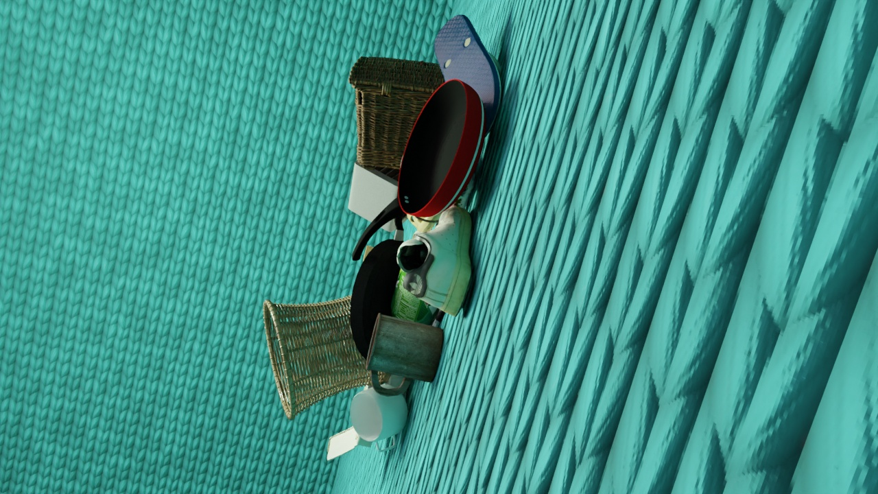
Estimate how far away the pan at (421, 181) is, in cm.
97.6
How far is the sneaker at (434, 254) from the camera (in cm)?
91.4
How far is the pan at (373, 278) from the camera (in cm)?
113.1
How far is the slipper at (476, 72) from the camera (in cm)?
104.9
